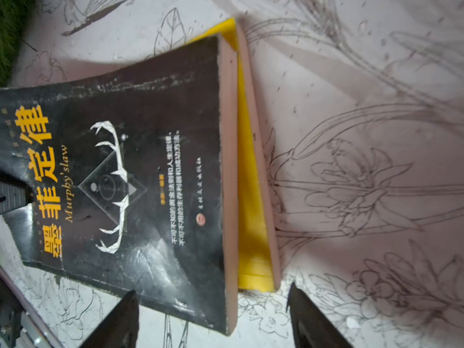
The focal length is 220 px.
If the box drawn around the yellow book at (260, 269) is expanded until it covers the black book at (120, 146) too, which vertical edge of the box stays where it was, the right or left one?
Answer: right
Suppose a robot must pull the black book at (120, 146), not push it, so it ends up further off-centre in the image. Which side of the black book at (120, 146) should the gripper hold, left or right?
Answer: left
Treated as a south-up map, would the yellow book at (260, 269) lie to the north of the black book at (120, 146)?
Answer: yes
